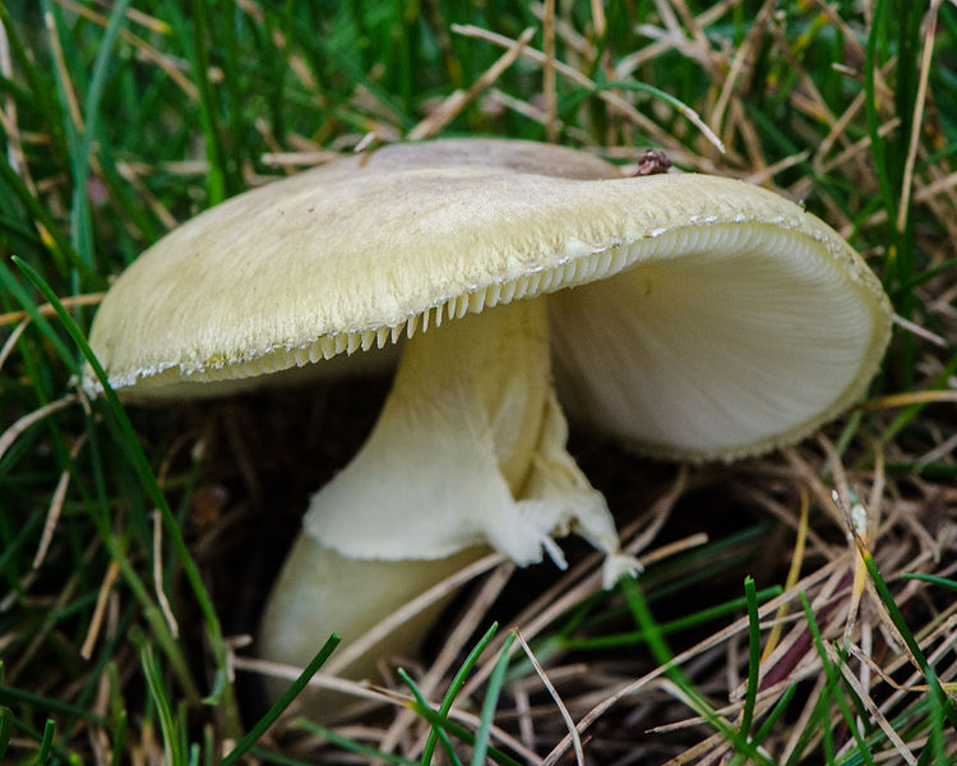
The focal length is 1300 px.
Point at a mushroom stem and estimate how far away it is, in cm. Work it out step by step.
Location: (443, 484)
Edge pixels: (269, 655), (550, 372)
Span in pixels = √((550 - 269)² + (655 - 372)²) = 399 px
Physical span ≈ 5.5 cm
Distance from the camera = focal length × physical span / span in pixels = 1300 × 5.5 / 399 = 17.9 cm
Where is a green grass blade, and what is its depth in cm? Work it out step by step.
Location: (148, 488)
Edge pixels: (18, 258), (236, 729)
Span in pixels = √((236 - 18)² + (729 - 258)²) = 519 px
Physical span ≈ 6.6 cm
Distance from the camera = focal length × physical span / span in pixels = 1300 × 6.6 / 519 = 16.5 cm
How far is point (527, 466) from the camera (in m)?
0.182
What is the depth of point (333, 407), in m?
0.225
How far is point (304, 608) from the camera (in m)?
0.189
